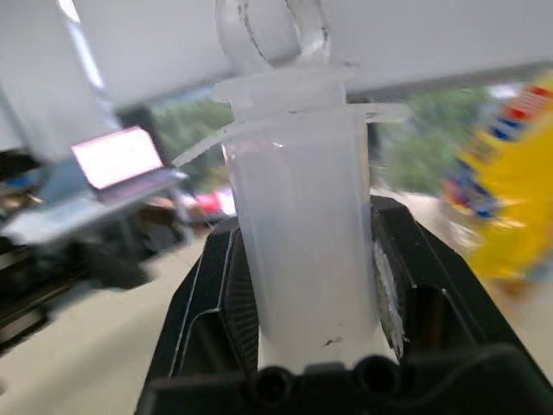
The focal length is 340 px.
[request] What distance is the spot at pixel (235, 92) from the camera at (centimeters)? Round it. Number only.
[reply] 8
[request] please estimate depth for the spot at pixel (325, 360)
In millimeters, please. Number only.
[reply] 81
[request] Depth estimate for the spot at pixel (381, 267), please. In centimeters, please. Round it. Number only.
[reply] 8
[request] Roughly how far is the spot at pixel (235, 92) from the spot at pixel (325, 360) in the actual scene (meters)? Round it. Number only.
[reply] 0.07
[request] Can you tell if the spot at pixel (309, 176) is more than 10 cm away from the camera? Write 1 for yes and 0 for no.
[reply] 0
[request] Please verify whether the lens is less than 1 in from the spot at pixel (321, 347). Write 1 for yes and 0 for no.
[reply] 0
